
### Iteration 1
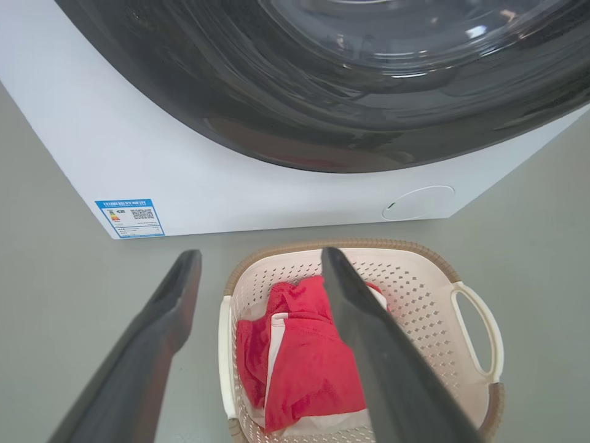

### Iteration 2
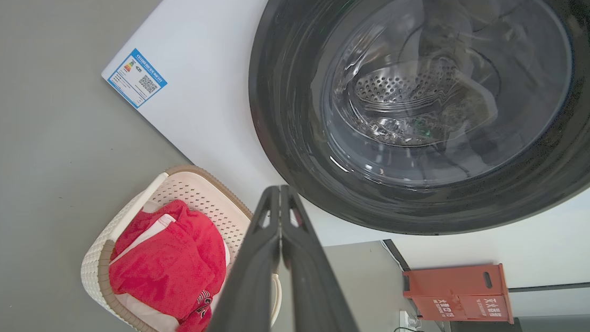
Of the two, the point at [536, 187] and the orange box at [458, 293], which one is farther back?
The orange box at [458, 293].

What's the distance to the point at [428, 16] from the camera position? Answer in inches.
11.8 in.

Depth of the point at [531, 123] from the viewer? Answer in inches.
13.7 in.

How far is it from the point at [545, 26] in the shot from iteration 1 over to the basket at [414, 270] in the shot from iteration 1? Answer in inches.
11.7 in.

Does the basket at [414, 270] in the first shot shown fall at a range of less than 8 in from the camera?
No.

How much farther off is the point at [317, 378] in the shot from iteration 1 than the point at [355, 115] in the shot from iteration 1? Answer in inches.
3.9 in.

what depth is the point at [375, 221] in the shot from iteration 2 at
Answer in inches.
19.0 in.

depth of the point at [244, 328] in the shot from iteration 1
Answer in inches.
15.5 in.

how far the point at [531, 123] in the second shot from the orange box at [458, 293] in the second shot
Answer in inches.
48.6 in.

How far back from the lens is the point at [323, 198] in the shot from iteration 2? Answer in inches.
19.1 in.

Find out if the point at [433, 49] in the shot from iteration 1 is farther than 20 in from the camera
No.

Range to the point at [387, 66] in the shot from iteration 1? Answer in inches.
9.7 in.

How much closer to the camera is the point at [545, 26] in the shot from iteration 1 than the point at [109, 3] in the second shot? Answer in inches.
10.7 in.

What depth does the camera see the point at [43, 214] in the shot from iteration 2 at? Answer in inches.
13.3 in.

